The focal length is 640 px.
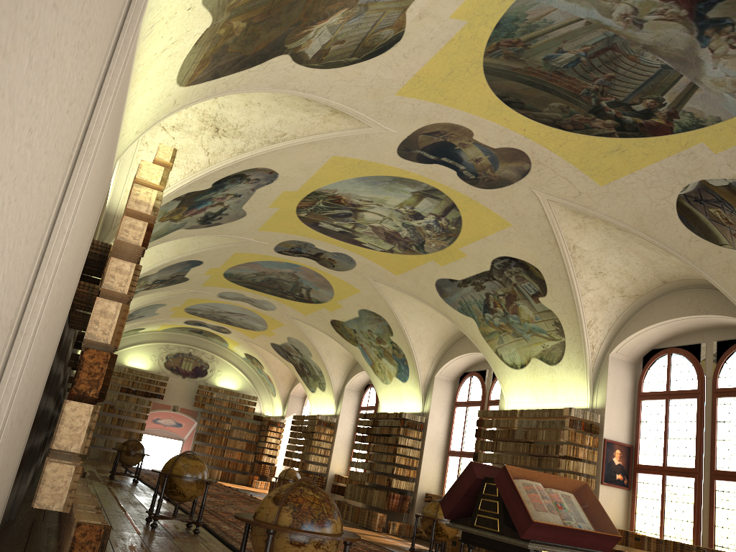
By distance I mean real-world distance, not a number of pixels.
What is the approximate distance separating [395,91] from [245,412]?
1170 inches

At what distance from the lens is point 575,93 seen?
9.49 meters

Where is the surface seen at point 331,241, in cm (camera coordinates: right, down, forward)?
(-100, -129, 1749)

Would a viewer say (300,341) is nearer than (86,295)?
No

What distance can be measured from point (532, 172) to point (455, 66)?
11.0 feet

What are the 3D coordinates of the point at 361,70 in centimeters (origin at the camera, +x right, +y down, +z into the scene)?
(-10, -304, 889)

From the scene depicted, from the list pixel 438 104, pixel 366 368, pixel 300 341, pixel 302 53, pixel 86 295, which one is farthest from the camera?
pixel 300 341

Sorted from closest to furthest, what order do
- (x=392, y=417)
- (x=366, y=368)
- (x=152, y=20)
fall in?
(x=152, y=20) < (x=392, y=417) < (x=366, y=368)

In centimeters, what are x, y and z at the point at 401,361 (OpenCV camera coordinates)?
(118, 257, 2242)

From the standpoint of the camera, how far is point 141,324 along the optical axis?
3202 cm

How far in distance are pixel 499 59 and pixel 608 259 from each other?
242 inches

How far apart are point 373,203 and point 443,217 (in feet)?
5.35

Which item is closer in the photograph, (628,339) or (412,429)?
(628,339)

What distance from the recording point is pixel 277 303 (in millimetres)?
25180

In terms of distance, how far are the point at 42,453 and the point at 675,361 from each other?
15.9m

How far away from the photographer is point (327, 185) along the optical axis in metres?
13.6

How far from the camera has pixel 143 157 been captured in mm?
10756

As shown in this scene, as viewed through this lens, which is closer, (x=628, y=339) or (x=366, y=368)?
(x=628, y=339)

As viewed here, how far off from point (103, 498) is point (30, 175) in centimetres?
1467

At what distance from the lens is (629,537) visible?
13.3m

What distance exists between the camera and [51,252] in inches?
131

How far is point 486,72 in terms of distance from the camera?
9.23 metres

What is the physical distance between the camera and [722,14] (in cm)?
757
